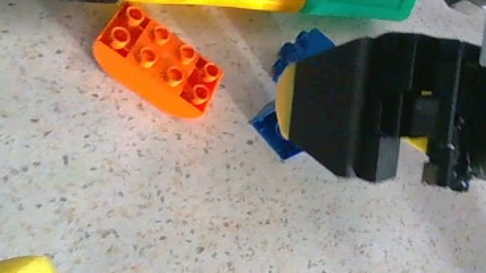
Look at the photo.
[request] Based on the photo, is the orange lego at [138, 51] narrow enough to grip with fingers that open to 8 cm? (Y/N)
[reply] Y
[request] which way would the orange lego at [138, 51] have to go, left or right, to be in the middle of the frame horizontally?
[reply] right
